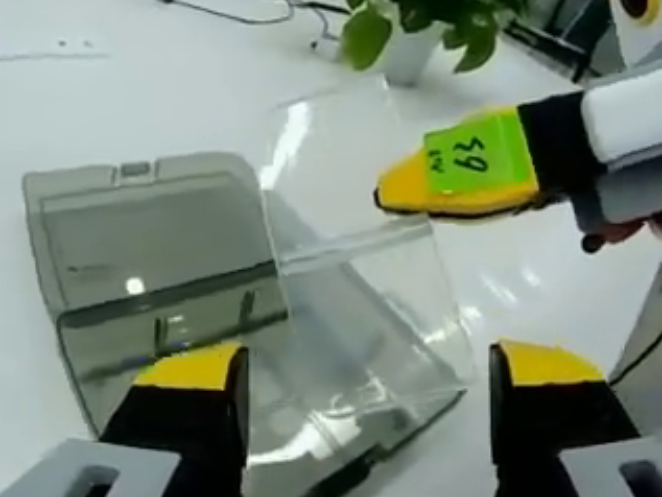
is the point at (x=358, y=491) more distant from the lens than the point at (x=660, y=3)
Answer yes or no. Yes
is the point at (x=78, y=105) more distant from the lens than the point at (x=205, y=285)
Answer yes or no. Yes
Let me know the depth of the point at (x=207, y=343). A rough figure will do. About 235 mm from the camera.
